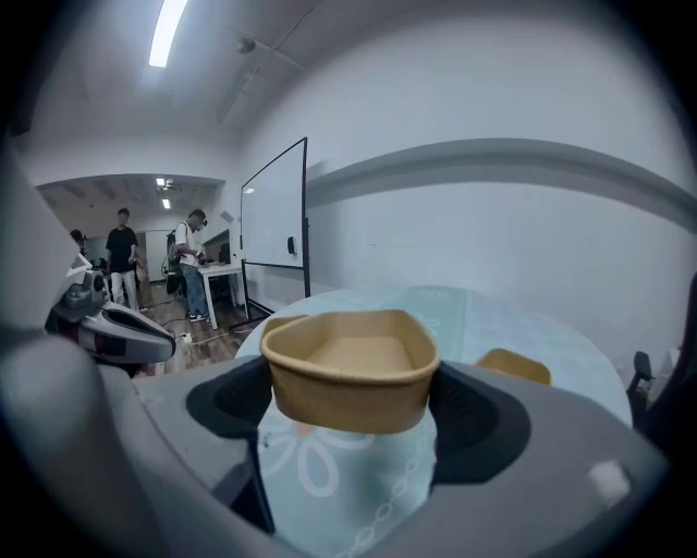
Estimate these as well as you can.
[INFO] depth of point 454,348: 30.9 centimeters.
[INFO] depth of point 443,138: 58.6 centimeters.
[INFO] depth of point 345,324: 14.8 centimeters.
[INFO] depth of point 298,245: 105.5 centimeters.
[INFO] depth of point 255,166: 174.7 centimeters.
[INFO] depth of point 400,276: 100.8 centimeters.
